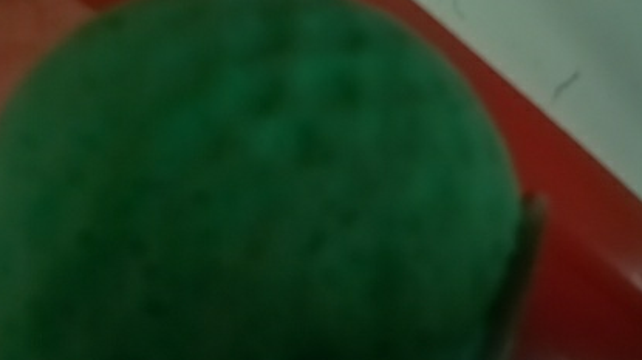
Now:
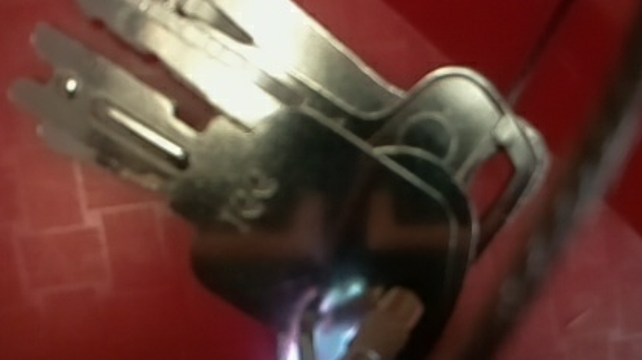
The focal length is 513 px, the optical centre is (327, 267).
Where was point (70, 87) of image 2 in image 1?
moved
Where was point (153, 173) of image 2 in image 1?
moved
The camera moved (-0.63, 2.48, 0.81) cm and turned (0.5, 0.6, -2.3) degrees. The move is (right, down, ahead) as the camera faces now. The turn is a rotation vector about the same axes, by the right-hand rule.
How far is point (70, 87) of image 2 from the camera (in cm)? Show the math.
Match in image 1: it moved, so can't triangulate
Depth by eye ≈ 5.1 cm
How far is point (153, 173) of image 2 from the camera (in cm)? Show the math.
Match in image 1: it moved, so can't triangulate
Depth by eye ≈ 5.3 cm
